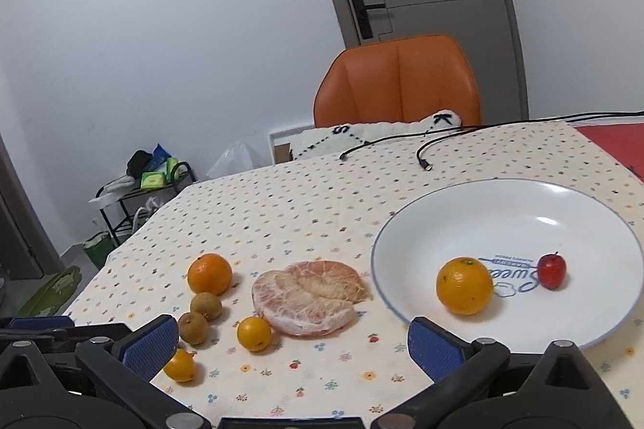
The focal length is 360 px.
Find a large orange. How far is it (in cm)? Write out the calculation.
Pixel: (209, 273)
Edges: (187, 271), (232, 275)
Apparent span = sqrt((232 - 187)**2 + (275 - 271)**2) = 45 px
True span ~ 4.2 cm
Depth = focal length * true span / apparent span = 360 * 4.2 / 45 = 33.6 cm
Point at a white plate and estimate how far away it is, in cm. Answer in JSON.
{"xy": [505, 223], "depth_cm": 27.9}
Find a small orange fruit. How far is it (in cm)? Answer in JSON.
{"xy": [465, 284], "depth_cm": 20.5}
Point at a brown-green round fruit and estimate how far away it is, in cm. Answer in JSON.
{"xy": [193, 326], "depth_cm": 27.1}
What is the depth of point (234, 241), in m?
0.424
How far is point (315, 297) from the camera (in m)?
0.271
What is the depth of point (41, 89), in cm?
192.5
